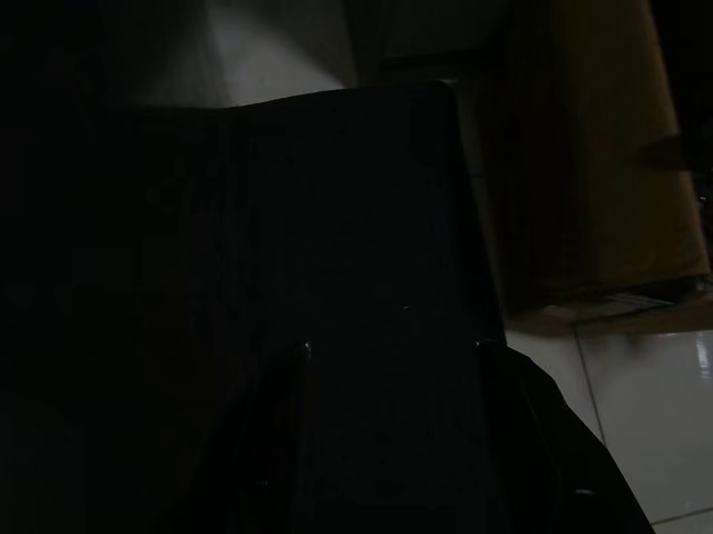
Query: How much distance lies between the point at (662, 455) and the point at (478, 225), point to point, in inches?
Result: 16.6 inches.
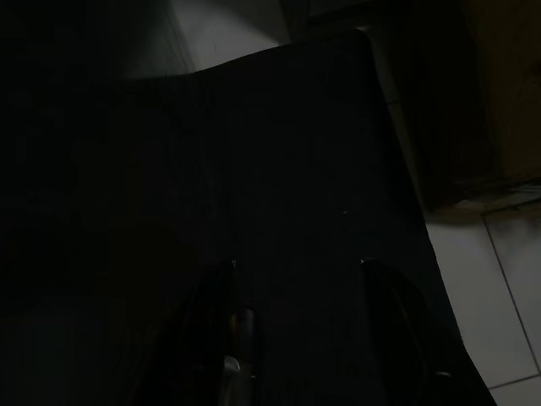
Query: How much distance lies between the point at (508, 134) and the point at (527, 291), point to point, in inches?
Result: 15.3 inches.
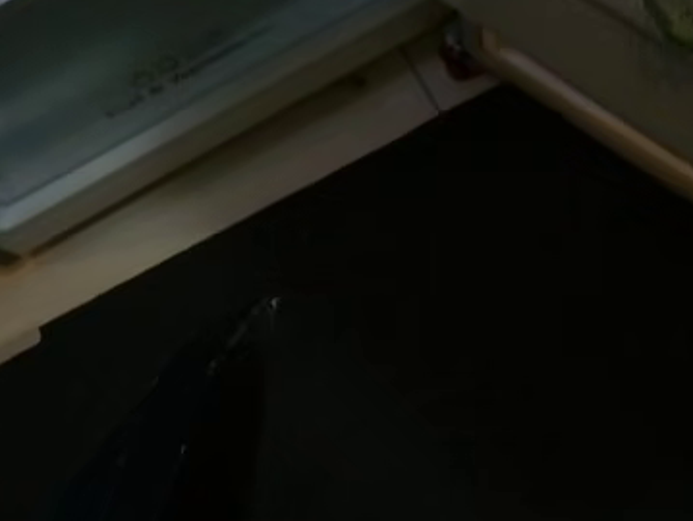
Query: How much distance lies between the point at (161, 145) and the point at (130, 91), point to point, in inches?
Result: 2.2 inches.
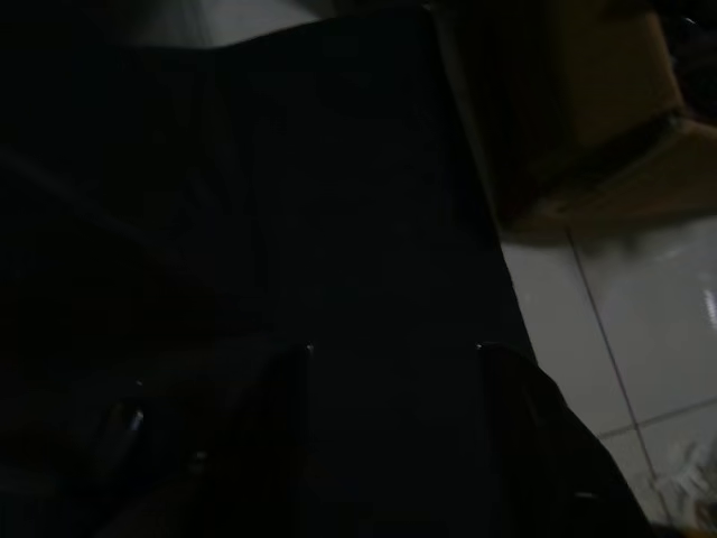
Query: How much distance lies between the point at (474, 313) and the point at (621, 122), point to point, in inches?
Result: 12.6 inches.
